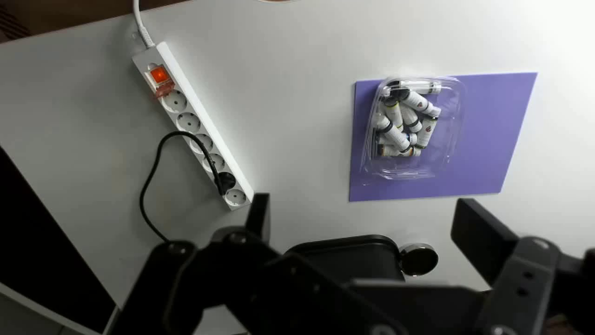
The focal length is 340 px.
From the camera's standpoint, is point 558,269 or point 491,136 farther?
point 491,136

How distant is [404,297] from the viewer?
0.091 m

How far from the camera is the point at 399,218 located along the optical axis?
760 millimetres

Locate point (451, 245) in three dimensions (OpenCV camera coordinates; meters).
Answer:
(0.365, 0.182, 0.814)

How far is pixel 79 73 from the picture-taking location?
0.535 m

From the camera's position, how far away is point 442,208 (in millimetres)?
751

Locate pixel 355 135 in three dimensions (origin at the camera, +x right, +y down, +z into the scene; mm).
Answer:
(107, -63, 643)

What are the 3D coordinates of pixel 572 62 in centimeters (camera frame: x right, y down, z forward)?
(48.1, -18.7, 59.9)

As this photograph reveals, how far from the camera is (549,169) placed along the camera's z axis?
71.6 cm

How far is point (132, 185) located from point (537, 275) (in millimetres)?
668

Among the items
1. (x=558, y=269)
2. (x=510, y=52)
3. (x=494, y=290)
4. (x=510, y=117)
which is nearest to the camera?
(x=494, y=290)

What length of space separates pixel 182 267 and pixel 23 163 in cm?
68.1

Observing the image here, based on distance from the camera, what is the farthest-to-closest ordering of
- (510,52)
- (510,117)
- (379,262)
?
(379,262) > (510,117) > (510,52)

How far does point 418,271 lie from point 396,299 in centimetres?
80.1

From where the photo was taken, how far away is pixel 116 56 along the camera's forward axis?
1.722ft

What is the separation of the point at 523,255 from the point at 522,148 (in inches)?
27.21

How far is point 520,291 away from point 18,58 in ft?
2.218

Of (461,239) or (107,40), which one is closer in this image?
(461,239)

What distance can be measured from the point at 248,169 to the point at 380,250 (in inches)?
13.66

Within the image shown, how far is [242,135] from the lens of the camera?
2.043 feet

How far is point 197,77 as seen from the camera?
562mm

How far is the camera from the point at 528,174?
0.720 metres

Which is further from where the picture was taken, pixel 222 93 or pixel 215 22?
pixel 222 93
